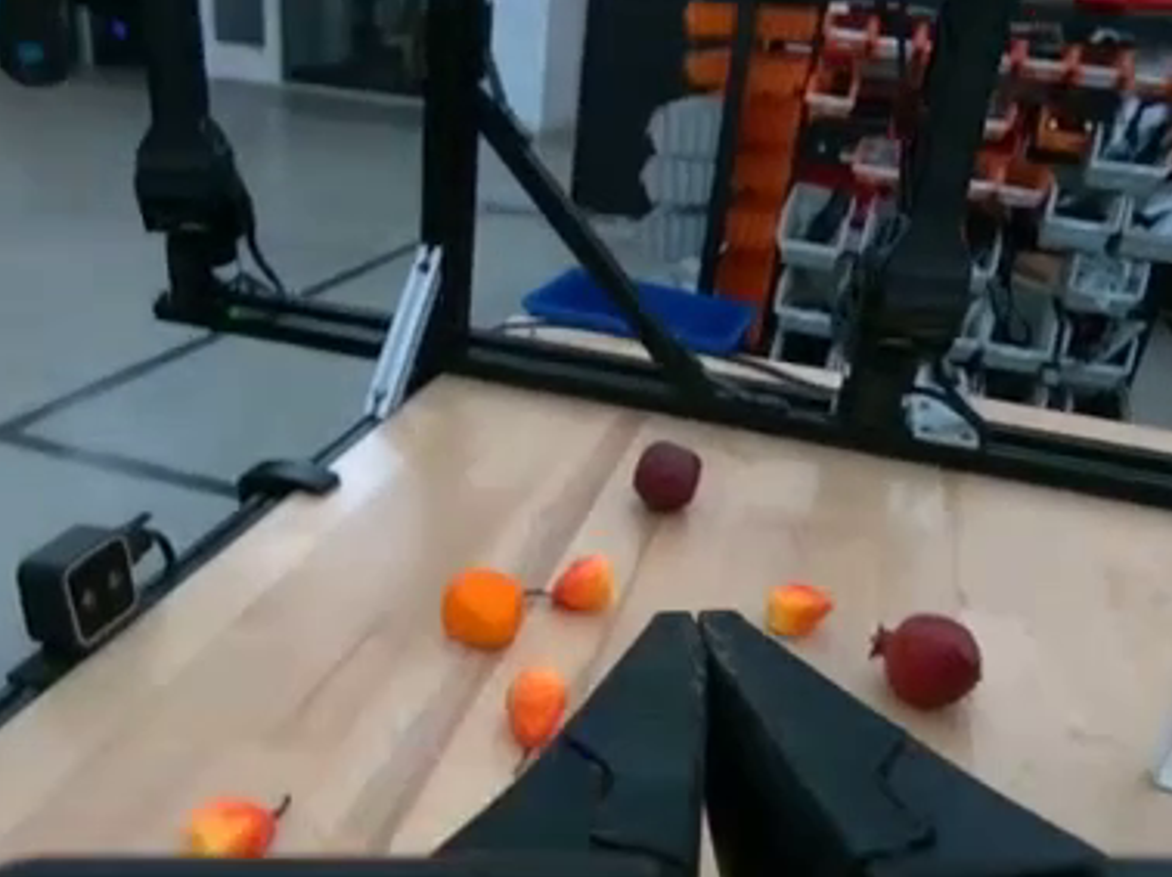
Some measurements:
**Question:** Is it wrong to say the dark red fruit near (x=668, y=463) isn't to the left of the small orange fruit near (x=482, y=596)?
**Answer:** no

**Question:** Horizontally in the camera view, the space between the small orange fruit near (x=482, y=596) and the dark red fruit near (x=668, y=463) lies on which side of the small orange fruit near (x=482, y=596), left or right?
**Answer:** right

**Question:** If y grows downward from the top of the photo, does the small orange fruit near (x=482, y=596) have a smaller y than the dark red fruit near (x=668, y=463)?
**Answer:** no

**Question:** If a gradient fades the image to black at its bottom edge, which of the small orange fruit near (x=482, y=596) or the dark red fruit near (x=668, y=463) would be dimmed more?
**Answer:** the small orange fruit

